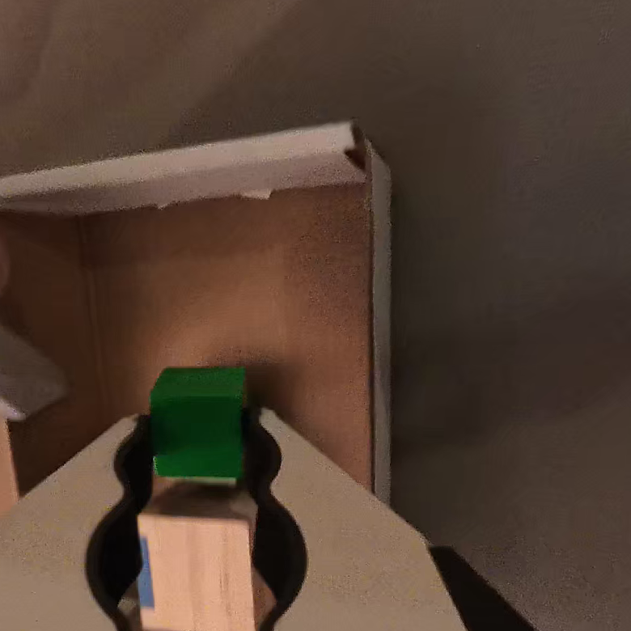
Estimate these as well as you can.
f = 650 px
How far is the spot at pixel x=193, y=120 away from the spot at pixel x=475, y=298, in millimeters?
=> Just about 100 mm.
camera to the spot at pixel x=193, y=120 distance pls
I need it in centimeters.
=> 21.8 cm from the camera.
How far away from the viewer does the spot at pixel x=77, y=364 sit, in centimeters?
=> Roughly 21.1 cm.
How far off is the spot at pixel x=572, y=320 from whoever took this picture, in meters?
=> It's 0.201 m away.
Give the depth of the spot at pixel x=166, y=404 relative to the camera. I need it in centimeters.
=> Approximately 13.6 cm.
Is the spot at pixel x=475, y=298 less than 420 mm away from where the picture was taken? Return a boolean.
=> True
